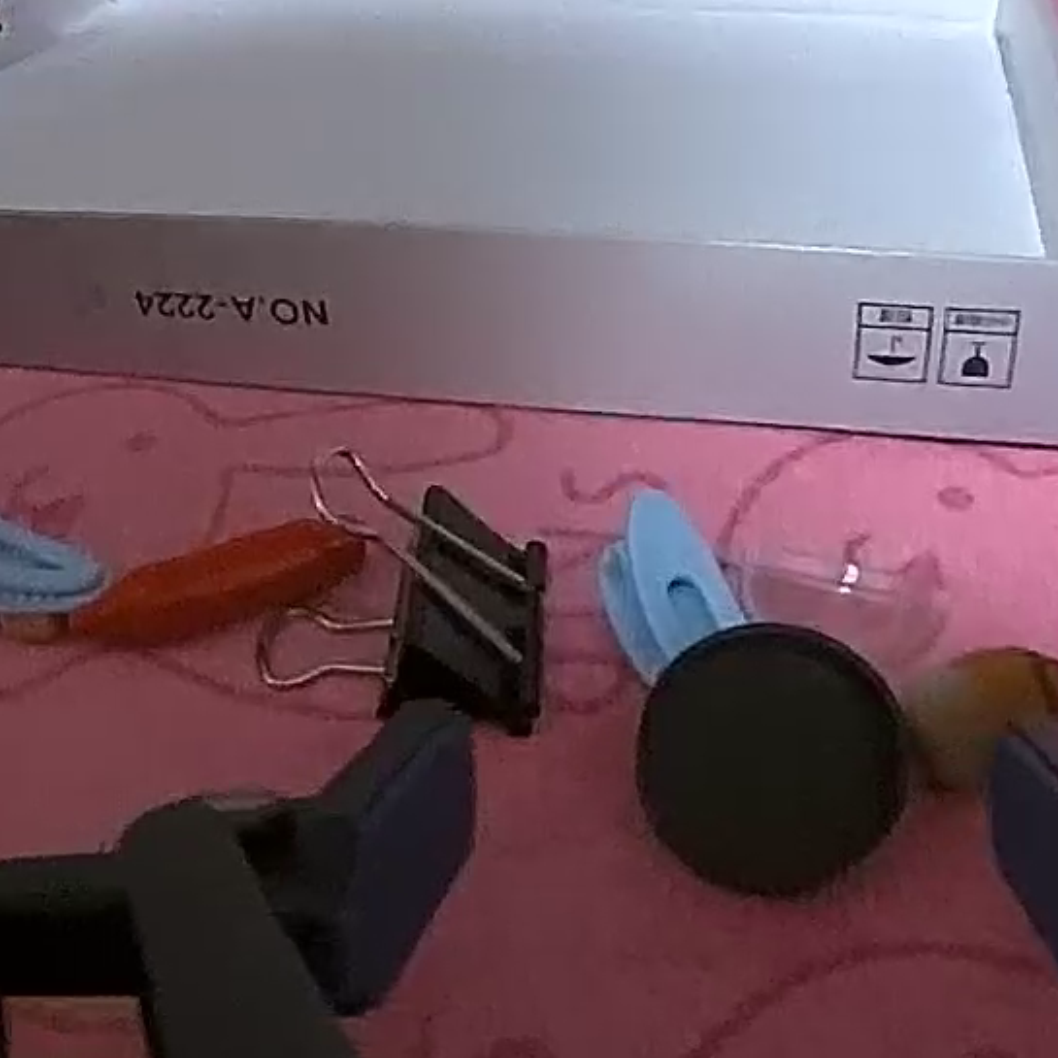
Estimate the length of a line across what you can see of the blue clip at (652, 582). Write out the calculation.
True size ≈ 1.7 cm
Opposite edges: (604, 613), (710, 546)
Apparent size = √((710 − 604)² + (613 − 546)²) = 125 px
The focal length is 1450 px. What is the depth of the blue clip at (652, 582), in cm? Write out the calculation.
Distance = focal length × true size / apparent size = 1450 × 1.7 / 125 = 19.7 cm
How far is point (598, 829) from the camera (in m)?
0.17
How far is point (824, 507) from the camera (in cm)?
23.1
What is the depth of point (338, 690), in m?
0.19
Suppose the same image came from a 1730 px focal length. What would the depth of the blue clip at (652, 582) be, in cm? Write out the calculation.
Distance = focal length × true size / apparent size = 1730 × 1.7 / 125 = 23.5 cm
